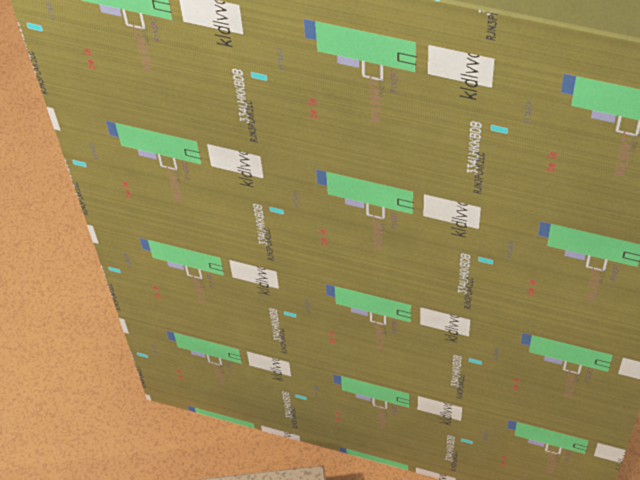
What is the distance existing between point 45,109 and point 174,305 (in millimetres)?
214

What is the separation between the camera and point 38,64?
425 mm

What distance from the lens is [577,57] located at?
0.349 metres

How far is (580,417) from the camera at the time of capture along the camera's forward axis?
51.0 centimetres

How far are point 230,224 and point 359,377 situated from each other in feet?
0.325

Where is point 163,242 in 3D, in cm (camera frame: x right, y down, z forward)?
(-5.5, 0.1, 49.5)

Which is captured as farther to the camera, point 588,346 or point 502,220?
point 588,346

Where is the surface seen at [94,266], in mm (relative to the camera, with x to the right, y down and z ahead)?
(-105, 12, 661)

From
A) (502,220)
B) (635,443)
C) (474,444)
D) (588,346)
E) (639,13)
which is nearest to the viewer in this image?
(639,13)

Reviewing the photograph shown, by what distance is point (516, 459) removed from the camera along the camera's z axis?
557 mm

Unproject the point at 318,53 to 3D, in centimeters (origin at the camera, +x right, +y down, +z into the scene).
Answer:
(0.0, -5.0, 37.9)

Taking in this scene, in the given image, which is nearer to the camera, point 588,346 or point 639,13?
point 639,13

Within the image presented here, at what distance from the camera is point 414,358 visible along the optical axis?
51.1 centimetres

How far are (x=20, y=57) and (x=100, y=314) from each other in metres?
0.161

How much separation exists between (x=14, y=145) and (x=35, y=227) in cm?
5.1

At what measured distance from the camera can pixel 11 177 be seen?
690 mm

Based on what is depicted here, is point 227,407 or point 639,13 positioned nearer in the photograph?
point 639,13

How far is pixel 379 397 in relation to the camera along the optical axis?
1.796 feet

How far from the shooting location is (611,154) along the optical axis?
37.7 cm

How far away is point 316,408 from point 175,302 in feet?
0.265

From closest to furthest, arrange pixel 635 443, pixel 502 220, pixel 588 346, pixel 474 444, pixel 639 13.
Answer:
1. pixel 639 13
2. pixel 502 220
3. pixel 588 346
4. pixel 474 444
5. pixel 635 443

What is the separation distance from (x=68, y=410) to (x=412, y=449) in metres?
0.154

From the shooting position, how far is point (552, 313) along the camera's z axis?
455mm
